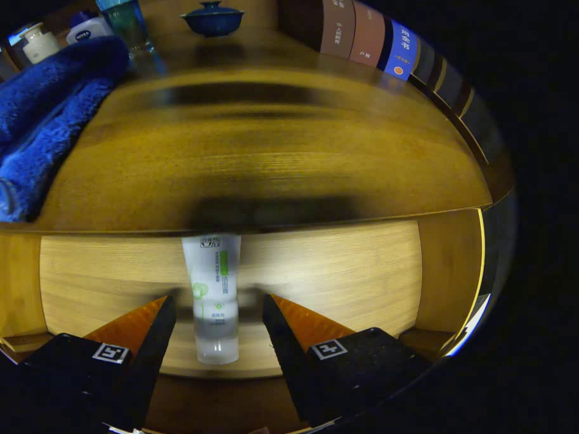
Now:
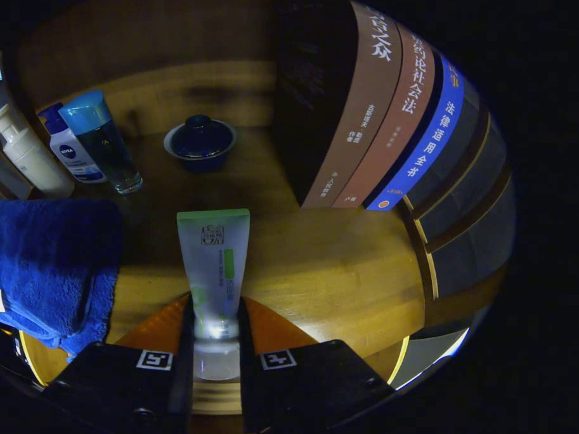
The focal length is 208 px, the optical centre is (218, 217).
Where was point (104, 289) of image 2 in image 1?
[89, 97]
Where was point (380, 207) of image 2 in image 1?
[397, 74]
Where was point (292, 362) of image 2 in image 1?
on the gripper
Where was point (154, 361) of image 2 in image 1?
on the gripper
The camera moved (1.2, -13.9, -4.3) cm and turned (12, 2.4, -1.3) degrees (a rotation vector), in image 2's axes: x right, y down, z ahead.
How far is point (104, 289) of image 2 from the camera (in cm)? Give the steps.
Match in image 1: (89, 97)
Lens distortion: too large to triangulate
Estimated depth ≈ 15.2 cm
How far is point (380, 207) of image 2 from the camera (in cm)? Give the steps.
Match in image 1: (397, 74)
Lens distortion: too large to triangulate
Estimated depth ≈ 18.6 cm
